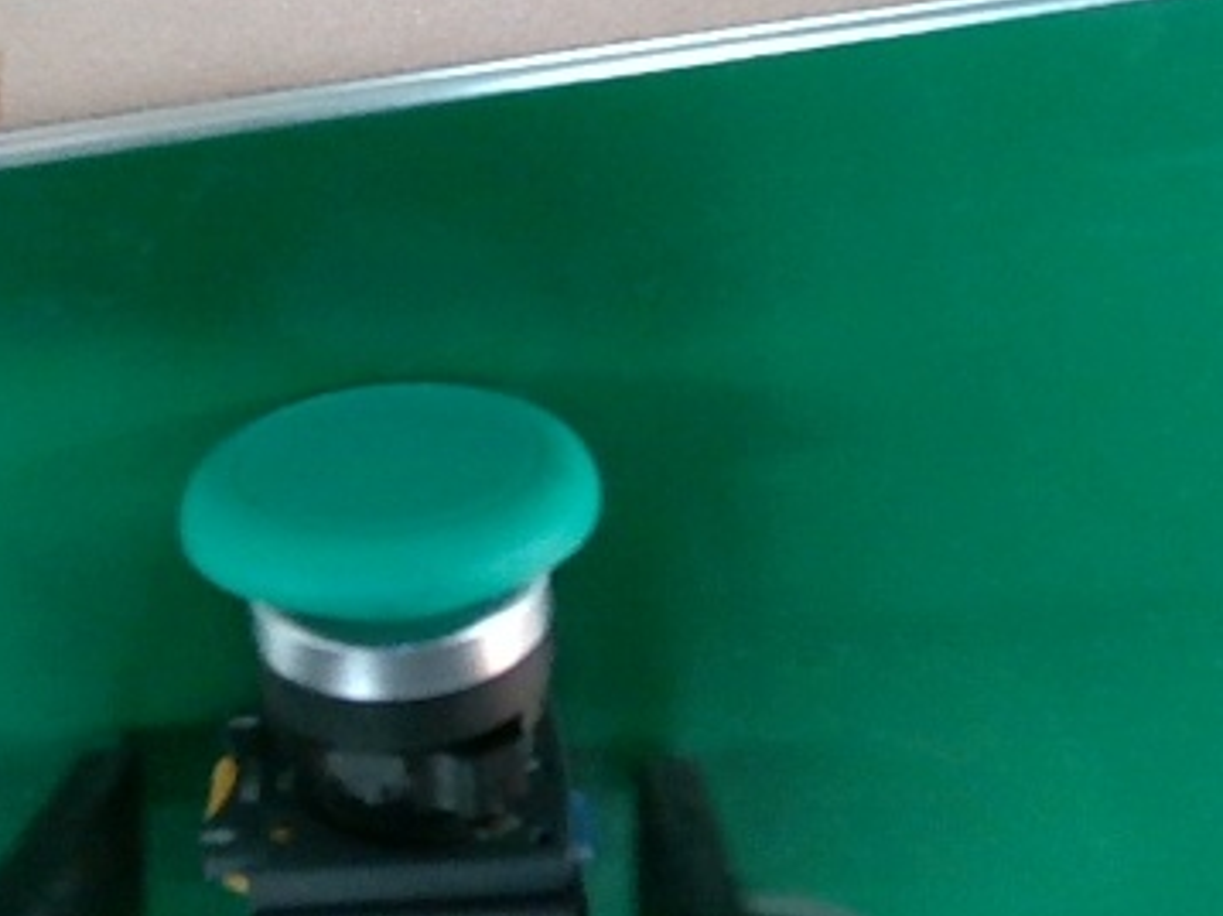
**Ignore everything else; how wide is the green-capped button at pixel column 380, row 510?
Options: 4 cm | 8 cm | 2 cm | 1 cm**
4 cm

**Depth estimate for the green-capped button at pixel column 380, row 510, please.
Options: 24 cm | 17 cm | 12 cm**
12 cm

